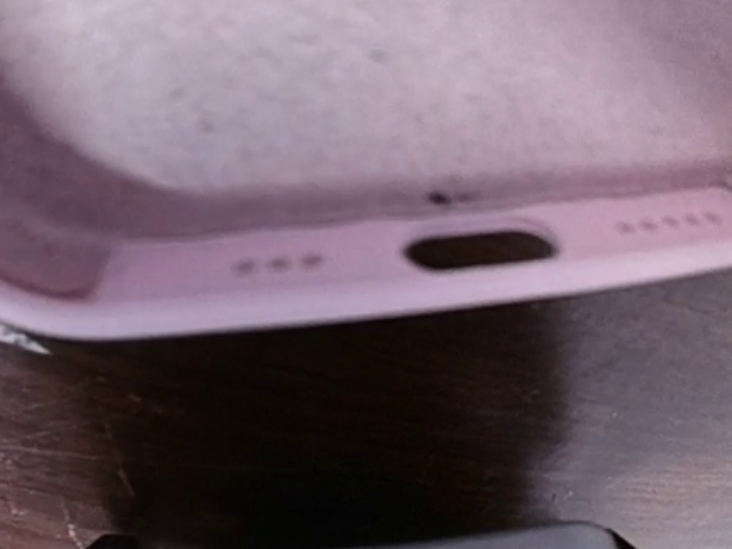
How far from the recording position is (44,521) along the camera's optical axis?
0.09 metres

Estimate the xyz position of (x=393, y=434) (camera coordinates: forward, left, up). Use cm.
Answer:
(8.1, -0.4, -2.3)

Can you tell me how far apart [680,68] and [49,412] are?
8.5 cm

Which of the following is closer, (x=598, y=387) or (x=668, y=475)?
(x=598, y=387)

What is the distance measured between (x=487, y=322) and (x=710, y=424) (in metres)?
0.07

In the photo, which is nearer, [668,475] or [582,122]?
[582,122]

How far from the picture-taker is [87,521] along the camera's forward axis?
8.7cm

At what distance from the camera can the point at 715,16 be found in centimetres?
4.5

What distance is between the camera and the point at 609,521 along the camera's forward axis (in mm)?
120

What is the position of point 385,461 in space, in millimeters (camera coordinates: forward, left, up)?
(85, -3, -29)

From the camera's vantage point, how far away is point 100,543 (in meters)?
0.09

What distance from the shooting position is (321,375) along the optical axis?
0.230 ft

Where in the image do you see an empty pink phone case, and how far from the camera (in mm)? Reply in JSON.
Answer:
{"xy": [338, 85], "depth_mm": 45}

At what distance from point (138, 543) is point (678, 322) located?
0.10m

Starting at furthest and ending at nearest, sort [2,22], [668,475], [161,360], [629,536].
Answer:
1. [629,536]
2. [668,475]
3. [161,360]
4. [2,22]

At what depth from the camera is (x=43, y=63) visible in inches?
1.52

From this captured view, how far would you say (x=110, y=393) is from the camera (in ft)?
0.22

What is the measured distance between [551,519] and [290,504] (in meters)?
0.06
